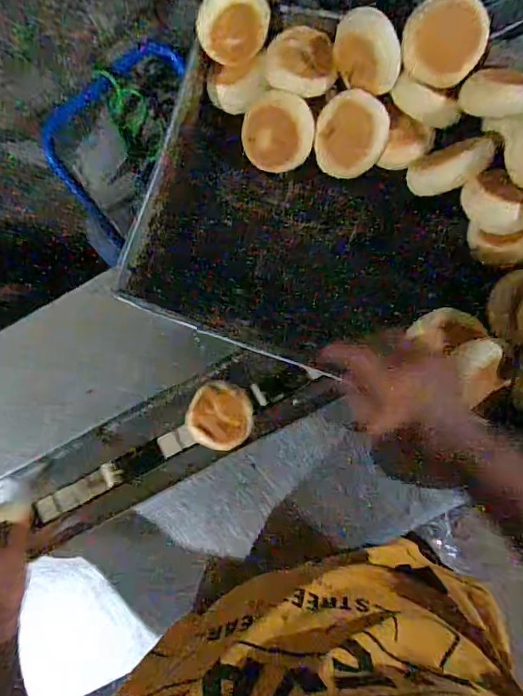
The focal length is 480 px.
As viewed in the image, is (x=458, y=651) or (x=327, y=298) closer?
(x=458, y=651)

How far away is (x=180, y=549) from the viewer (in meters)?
0.543

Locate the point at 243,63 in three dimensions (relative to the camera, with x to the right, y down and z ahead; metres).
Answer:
(-0.021, -0.315, 0.560)

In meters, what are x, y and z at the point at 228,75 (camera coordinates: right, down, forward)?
(-0.038, -0.302, 0.561)

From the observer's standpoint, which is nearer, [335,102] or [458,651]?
[458,651]

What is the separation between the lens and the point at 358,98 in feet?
1.818

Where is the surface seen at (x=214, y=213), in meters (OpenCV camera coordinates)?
(-0.056, -0.156, 0.570)

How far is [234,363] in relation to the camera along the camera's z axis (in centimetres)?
57.1

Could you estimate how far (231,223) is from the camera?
0.574m

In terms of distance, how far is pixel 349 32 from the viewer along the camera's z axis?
547mm

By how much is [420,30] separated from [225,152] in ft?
0.766

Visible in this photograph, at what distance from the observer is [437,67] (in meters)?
0.545

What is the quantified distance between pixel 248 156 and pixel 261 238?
9.5 centimetres

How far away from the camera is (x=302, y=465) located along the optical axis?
1.817ft

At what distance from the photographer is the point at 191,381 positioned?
0.578 m

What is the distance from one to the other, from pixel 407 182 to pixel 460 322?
170 millimetres

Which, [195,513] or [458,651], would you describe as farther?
[195,513]

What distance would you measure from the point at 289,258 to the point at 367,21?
25.3 cm

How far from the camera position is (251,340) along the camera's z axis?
1.870ft

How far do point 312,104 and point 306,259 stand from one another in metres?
0.173

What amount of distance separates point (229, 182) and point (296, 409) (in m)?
0.278
